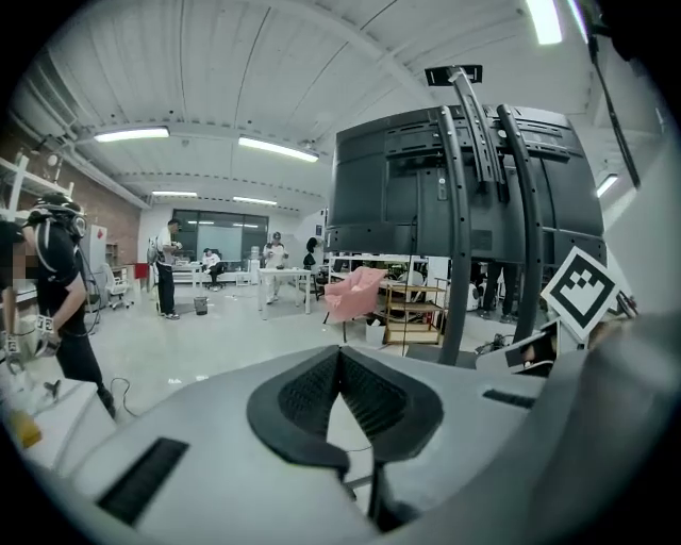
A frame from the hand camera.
Q1. From where this photo was taken, how far away is pixel (259,309)? Use a full sentence.
A1. Pixel (259,309) appears at a camera distance of 2.73 m.

Q2. From where this photo was taken, how far away is pixel (354,186)? Use a full sentence.
A2. Pixel (354,186) appears at a camera distance of 0.67 m.

Q3. From where this photo was taken, how far away is pixel (386,194)? Use a full sentence.
A3. Pixel (386,194) appears at a camera distance of 0.59 m.

Q4. From where this photo was taken, how far away is pixel (324,163)? Use a full sentence.
A4. Pixel (324,163) appears at a camera distance of 2.80 m.

